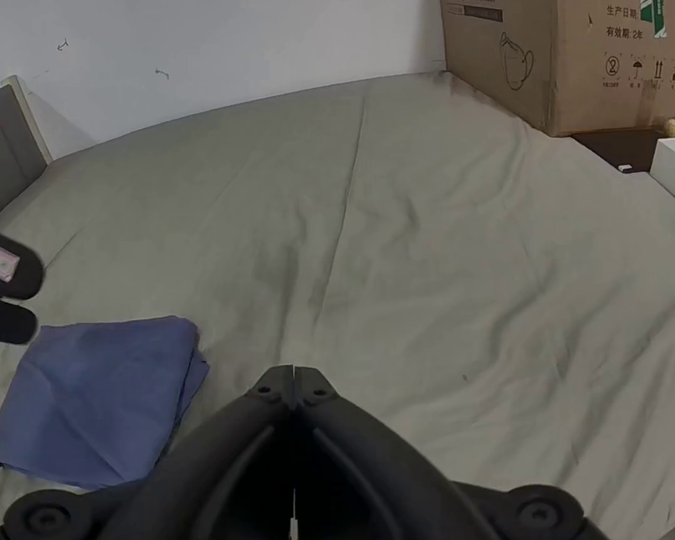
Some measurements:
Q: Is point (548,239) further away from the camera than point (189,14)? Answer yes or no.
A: no
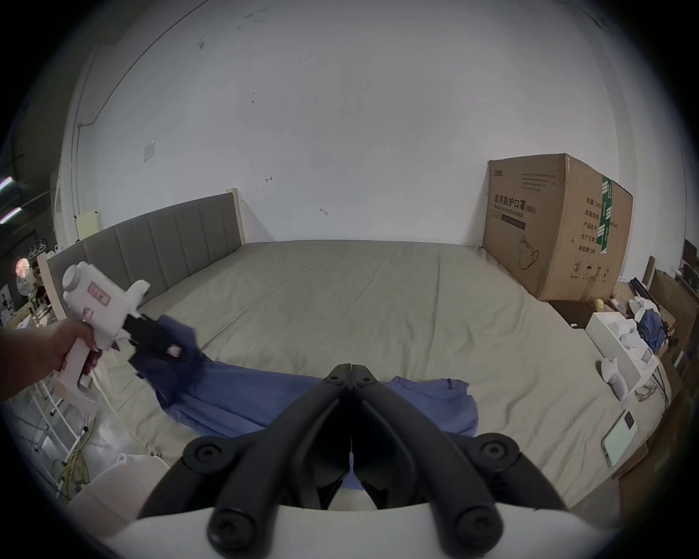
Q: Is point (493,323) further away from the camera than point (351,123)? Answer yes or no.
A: no
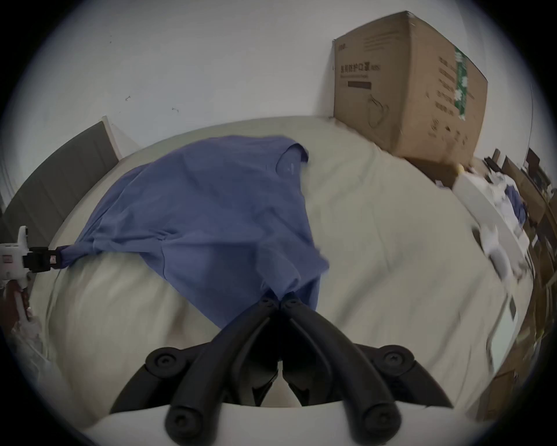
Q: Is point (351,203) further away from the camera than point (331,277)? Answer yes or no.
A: yes
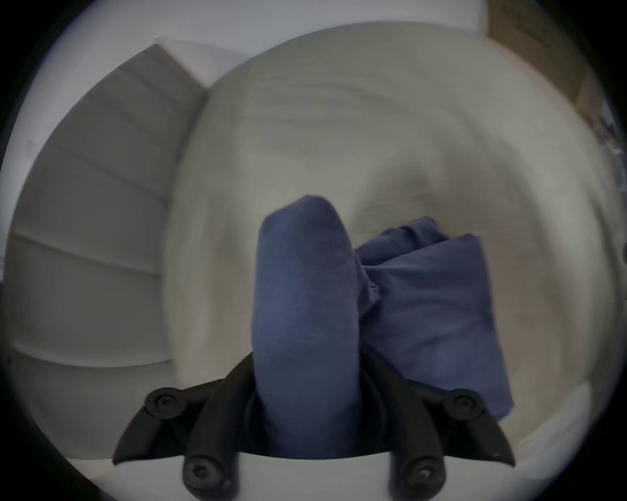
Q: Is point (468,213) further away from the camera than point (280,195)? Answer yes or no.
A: no
